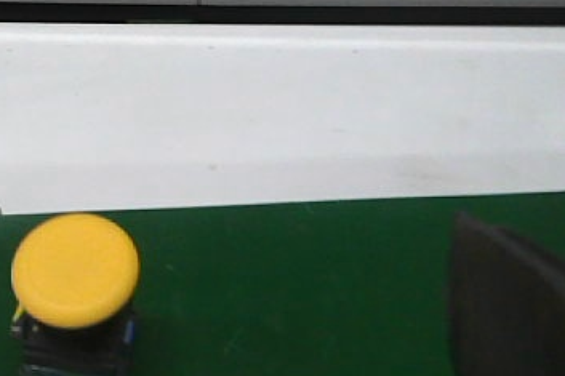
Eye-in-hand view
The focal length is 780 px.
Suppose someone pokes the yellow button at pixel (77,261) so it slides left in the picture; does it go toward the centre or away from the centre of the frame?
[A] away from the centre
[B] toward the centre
[A] away from the centre
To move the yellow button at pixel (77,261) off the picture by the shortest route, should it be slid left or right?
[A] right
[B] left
[B] left
